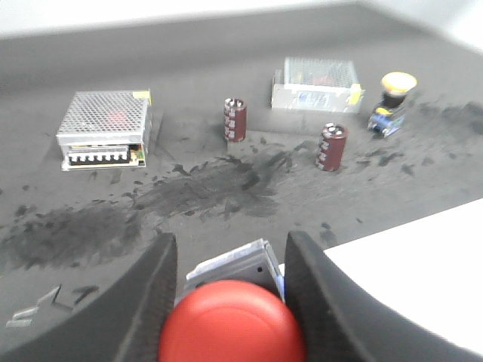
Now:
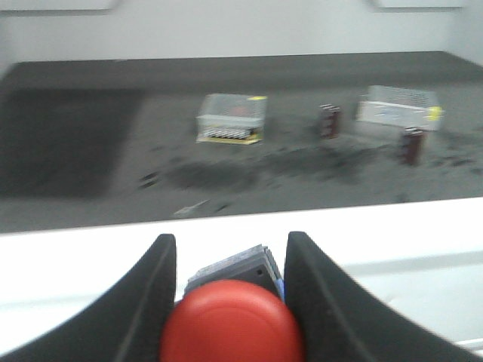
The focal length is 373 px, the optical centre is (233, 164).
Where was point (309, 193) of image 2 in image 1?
[209, 242]
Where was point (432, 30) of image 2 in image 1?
out of view
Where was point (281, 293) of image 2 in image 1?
moved
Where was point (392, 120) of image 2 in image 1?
[308, 105]
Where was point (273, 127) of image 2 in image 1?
[165, 131]
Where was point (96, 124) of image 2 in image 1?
out of view
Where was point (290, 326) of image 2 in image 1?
on the gripper
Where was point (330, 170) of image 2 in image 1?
[237, 197]
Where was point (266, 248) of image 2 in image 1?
moved
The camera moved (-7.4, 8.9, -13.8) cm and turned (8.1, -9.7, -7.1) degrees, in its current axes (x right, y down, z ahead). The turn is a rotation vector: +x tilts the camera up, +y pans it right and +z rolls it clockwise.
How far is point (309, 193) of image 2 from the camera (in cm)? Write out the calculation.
In image 1: (209, 242)
Lens distortion: small
Without the rotation = (209, 242) rotated by (-8.1, 9.7, 7.1) degrees = (259, 299)
Shift in y = 299 - 193 = 106 px
Pixels from centre = 299 - 164 = 135 px
Depth = (focal length * move down - pixels from centre * move ahead) / shift = (373 * 8.9 - 135 * (-13.8)) / 106 = (3319.7 - (-1863)) / 106 = 5182.7 / 106 = 48.9 cm
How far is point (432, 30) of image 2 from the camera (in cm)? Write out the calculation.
In image 1: out of view, so can't triangulate
Depth by eye ≈ 113.7 cm
